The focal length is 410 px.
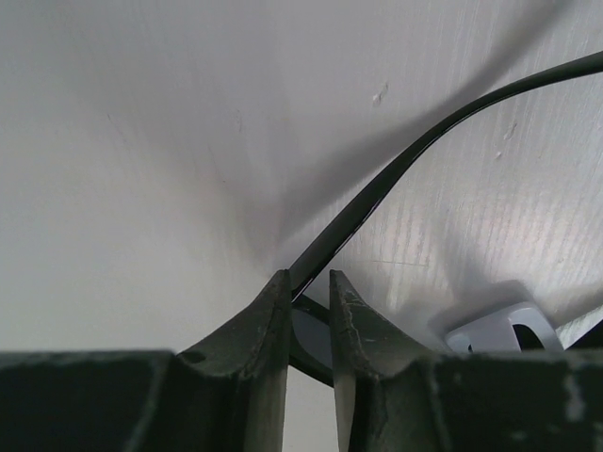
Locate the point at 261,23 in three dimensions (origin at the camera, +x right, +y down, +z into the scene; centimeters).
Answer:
(-1.2, -6.0, 12.1)

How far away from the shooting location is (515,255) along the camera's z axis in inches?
6.74

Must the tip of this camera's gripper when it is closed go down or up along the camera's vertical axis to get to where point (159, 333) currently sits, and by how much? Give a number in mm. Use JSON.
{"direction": "down", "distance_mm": 37}

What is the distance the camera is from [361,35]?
122 mm

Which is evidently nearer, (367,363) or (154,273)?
(367,363)

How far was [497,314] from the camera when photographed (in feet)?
0.618

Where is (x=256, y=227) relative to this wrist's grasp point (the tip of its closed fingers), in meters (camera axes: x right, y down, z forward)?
(-0.021, -0.018, 0.018)

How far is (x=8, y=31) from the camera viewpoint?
126 mm

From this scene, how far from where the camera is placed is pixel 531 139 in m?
0.139

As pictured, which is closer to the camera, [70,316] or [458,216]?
[458,216]

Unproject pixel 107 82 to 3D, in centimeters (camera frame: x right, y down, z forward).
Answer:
(-6.3, -4.7, 13.4)

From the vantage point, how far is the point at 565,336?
203mm

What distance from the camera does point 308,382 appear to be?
23.2cm

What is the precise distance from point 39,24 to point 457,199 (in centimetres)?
15.1

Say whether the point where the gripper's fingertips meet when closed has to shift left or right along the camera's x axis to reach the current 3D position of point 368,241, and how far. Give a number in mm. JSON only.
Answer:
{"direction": "right", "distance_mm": 25}

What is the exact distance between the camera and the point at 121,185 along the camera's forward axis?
15.8 cm

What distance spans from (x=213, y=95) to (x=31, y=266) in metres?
0.122

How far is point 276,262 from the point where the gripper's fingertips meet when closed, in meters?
0.032

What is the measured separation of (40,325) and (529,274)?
24.0 cm

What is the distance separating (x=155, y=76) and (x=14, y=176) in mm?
73

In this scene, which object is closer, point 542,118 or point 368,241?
point 542,118

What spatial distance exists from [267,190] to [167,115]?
0.044 metres

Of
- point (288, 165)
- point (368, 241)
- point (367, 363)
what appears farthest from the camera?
point (368, 241)

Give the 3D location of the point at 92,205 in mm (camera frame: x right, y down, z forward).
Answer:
(-83, -8, 164)

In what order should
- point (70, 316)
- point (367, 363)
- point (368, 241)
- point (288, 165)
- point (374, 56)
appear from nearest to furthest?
1. point (367, 363)
2. point (374, 56)
3. point (288, 165)
4. point (368, 241)
5. point (70, 316)

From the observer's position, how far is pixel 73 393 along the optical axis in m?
0.032

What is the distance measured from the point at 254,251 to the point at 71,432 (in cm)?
14.5
